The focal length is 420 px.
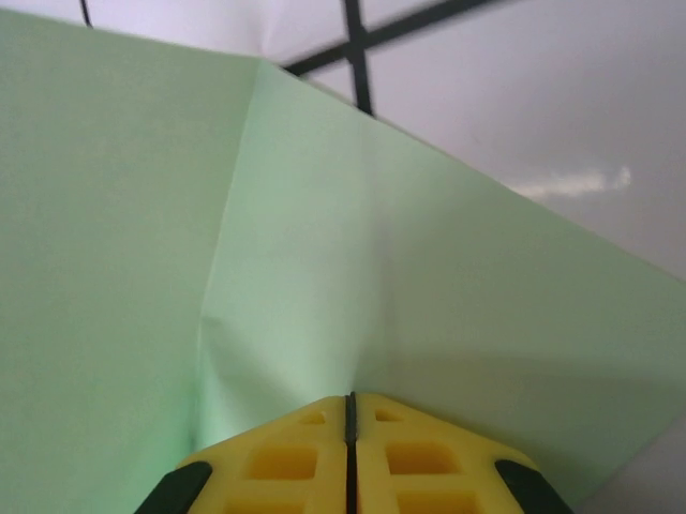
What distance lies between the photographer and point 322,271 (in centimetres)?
9.3

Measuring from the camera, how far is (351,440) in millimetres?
73

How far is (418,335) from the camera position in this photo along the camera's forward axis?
0.266 feet

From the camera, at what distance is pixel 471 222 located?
0.230 ft

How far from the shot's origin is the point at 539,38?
0.191ft

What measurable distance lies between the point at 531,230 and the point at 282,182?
0.176 feet

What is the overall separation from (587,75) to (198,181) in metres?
0.08

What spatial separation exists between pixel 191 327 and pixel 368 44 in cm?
8.9

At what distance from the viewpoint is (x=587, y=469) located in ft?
0.22

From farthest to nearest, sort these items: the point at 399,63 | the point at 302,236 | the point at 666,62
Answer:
the point at 302,236, the point at 399,63, the point at 666,62

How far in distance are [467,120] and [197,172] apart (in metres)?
0.06

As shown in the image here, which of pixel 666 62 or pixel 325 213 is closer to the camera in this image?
pixel 666 62

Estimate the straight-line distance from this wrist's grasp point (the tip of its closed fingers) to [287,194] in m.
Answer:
0.05

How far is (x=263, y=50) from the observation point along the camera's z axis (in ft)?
0.29

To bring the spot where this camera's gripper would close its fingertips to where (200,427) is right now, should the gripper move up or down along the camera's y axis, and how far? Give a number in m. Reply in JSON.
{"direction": "down", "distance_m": 0.019}

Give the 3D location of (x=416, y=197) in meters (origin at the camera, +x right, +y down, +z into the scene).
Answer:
(0.013, -0.011, 0.075)

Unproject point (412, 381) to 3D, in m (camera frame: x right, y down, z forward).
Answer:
(0.014, 0.024, 0.085)

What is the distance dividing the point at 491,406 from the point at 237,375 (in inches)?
2.89

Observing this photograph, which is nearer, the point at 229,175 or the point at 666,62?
the point at 666,62

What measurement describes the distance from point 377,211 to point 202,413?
0.09m

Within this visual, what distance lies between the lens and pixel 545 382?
0.224ft

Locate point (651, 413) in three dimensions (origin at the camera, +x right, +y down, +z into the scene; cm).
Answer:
(4.4, 2.2, 6.0)

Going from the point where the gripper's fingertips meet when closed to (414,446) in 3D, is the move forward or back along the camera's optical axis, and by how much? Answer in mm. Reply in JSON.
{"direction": "back", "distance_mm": 24}

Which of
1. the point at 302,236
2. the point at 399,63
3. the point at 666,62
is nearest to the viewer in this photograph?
the point at 666,62

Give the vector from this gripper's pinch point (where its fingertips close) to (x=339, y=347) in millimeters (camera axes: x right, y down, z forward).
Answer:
(-3, -15, 2)

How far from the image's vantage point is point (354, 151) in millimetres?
81

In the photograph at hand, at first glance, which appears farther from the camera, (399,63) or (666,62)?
(399,63)
